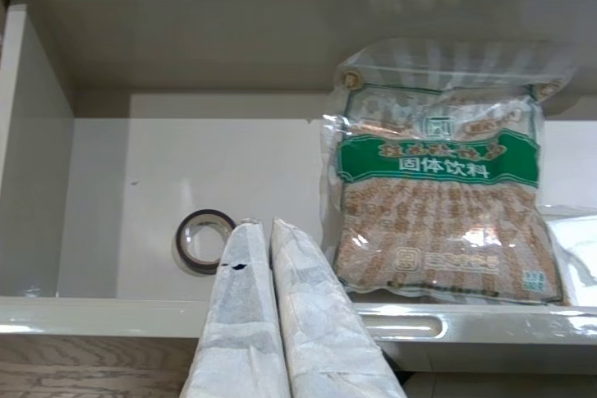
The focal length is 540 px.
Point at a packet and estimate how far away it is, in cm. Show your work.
Location: (436, 192)
Endpoints: (324, 165), (539, 174)
Size in pixels = √((539 − 324)² + (174 − 165)²) = 215 px
True size ≈ 20.7 cm
Distance = focal length × true size ÷ size in pixels = 540 × 20.7 ÷ 215 = 52.0 cm
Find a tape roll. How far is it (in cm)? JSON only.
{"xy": [204, 239], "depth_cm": 56.4}
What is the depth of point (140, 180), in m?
0.591
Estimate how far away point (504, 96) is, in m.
0.549
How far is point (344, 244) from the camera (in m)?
0.513
